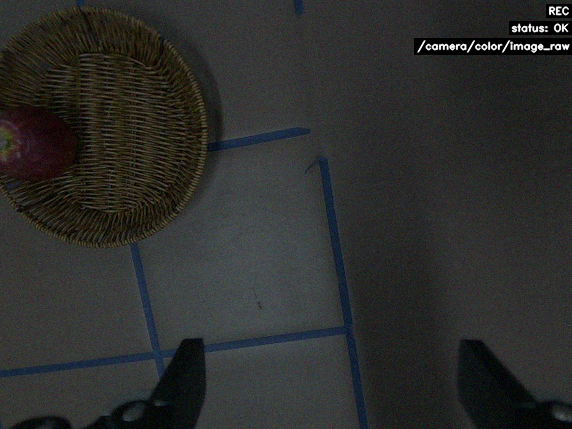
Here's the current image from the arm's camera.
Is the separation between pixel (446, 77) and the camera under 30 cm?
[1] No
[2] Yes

[1] No

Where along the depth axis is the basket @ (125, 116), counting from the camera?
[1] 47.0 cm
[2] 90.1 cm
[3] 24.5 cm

[1] 47.0 cm

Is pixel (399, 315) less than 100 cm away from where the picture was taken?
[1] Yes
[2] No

[1] Yes

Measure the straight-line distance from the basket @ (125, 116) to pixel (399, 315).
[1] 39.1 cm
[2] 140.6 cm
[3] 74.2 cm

[1] 39.1 cm

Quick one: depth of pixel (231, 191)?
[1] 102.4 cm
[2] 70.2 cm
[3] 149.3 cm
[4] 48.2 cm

[4] 48.2 cm

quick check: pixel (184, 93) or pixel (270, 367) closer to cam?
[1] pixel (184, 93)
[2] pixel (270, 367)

[1] pixel (184, 93)

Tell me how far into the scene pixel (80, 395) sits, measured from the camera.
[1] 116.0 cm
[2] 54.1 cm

[2] 54.1 cm

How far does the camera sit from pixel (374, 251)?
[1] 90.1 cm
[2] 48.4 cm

[2] 48.4 cm

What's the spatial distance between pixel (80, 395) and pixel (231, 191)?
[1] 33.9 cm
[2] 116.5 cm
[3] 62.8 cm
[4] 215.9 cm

[1] 33.9 cm

